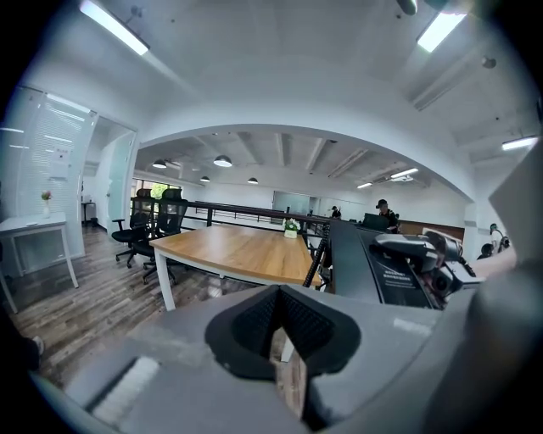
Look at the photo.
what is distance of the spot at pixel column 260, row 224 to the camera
around 6.94 meters

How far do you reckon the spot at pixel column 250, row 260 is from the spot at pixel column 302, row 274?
around 0.27 meters

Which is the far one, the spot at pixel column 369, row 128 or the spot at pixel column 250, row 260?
the spot at pixel column 369, row 128

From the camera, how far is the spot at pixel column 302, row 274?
around 0.56 meters

